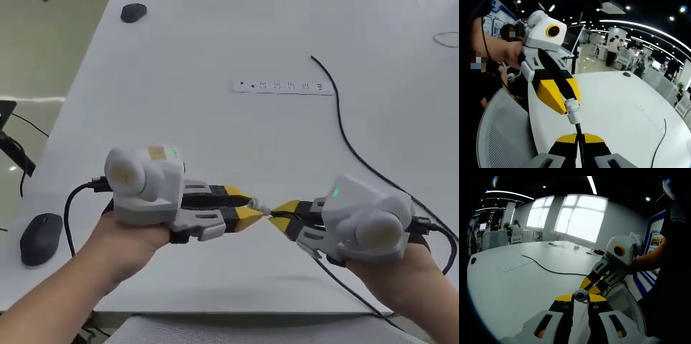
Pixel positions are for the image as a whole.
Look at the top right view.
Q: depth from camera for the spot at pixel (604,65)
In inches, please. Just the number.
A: 141.2
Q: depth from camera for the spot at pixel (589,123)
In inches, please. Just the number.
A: 12.4
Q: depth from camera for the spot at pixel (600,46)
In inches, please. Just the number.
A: 157.9
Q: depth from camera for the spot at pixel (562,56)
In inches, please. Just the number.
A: 21.6
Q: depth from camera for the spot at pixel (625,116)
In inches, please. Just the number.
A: 14.5
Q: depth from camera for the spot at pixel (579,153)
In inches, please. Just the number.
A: 8.1
